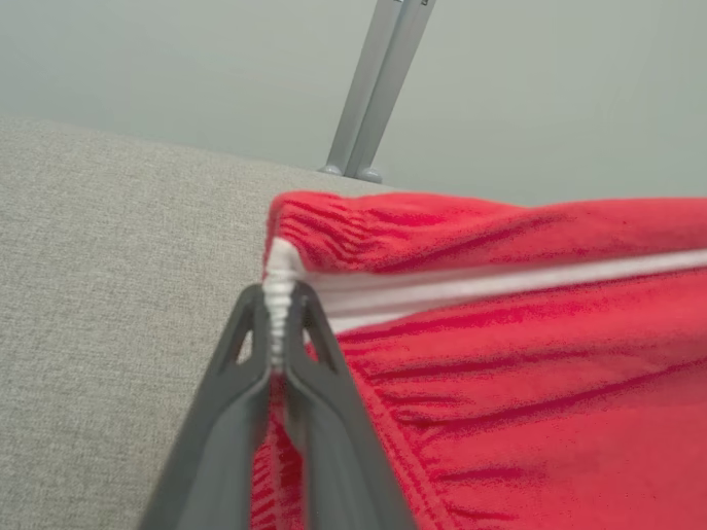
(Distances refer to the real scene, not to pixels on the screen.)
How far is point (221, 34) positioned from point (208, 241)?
1.441 ft

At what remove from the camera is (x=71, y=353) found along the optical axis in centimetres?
17.8

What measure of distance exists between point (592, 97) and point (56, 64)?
2.370 feet

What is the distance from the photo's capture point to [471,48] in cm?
68.6

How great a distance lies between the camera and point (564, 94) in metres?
0.75

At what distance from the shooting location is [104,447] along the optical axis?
156mm

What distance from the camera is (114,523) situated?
140mm

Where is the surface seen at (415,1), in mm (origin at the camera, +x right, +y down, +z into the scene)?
(75, -324, 634)

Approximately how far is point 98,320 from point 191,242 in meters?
0.07

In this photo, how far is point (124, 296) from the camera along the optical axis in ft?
0.69

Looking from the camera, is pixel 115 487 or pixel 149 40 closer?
pixel 115 487

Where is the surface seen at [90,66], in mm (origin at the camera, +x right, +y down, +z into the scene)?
(-326, -252, 582)

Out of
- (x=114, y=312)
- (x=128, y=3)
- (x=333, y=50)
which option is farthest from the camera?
(x=333, y=50)

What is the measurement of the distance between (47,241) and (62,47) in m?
0.47

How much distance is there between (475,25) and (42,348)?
0.66 meters

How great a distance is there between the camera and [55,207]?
0.804ft

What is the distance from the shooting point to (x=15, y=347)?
17.2 centimetres

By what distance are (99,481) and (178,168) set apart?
23.3cm

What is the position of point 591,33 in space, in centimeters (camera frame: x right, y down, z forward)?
(30.6, -30.2, 70.7)

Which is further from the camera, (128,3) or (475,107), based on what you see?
(475,107)

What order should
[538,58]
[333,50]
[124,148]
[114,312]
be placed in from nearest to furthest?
1. [114,312]
2. [124,148]
3. [333,50]
4. [538,58]

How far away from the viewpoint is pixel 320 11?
60.9 cm

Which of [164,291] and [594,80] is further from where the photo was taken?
[594,80]
